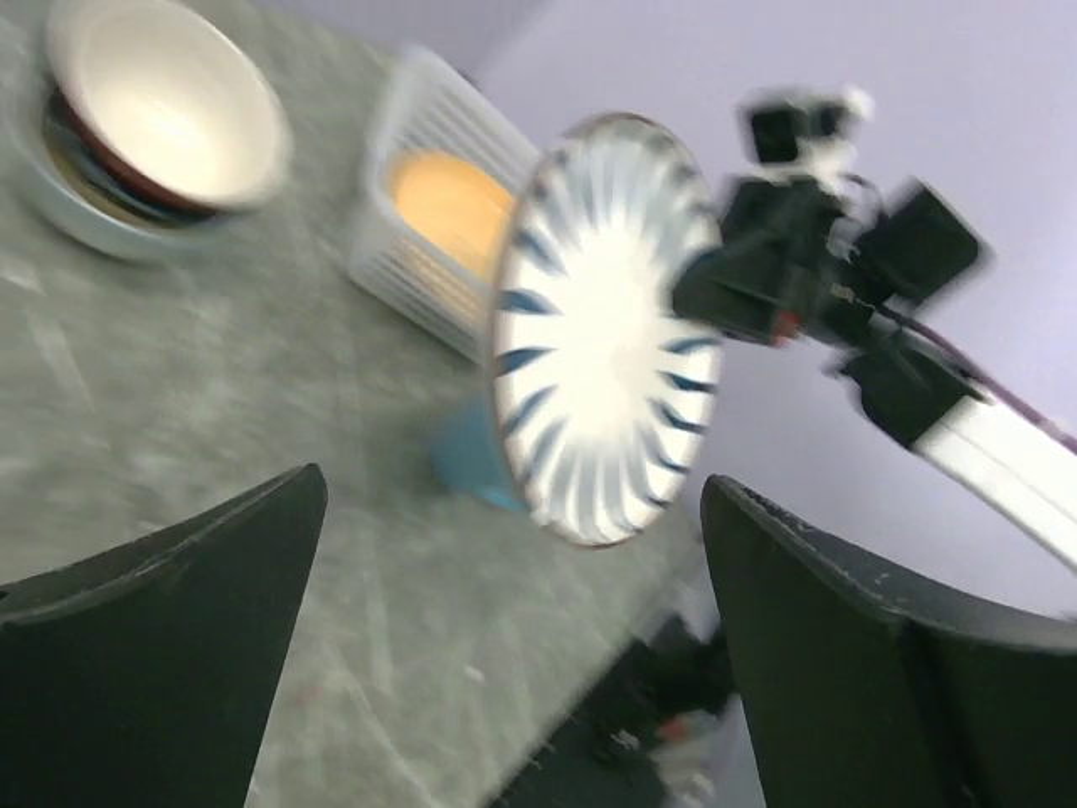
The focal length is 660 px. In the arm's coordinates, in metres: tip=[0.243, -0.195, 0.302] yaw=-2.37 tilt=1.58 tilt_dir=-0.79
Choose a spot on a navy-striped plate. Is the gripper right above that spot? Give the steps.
Navy-striped plate: at (603, 382)
Spot straight below the gripper: (80, 719)
Error right in the image ≈ 0.110 m
Error up in the image ≈ 0.141 m
Image right, in the arm's axes = (cos(yaw), sin(yaw)) = (cos(-2.37), sin(-2.37)) = (-0.717, -0.697)
Image up, in the arm's axes = (-sin(yaw), cos(yaw)) = (0.697, -0.717)
Move = error right * image right + error up * image up = 0.110 * (-0.717, -0.697) + 0.141 * (0.697, -0.717) = (0.019, -0.178) m
Goal = tip + move = (0.243, -0.195) + (0.019, -0.178) = (0.262, -0.373) m
Length of the move = sqrt(0.019^2 + (-0.178)^2) = 0.179 m
Lined up (within 0.02 m)? 0.179 >= 0.02, so no
